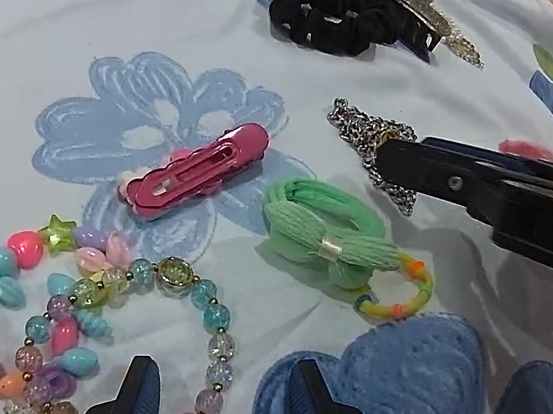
### After a horizontal mirror of the image, is the pink clip located at (195, 174) found to the right or left of the black scrunchie located at (326, 18)?
right

### An arrow drawn on the photo from the pink clip located at (195, 174) to the black scrunchie located at (326, 18) points which way horizontally, left or right?
right

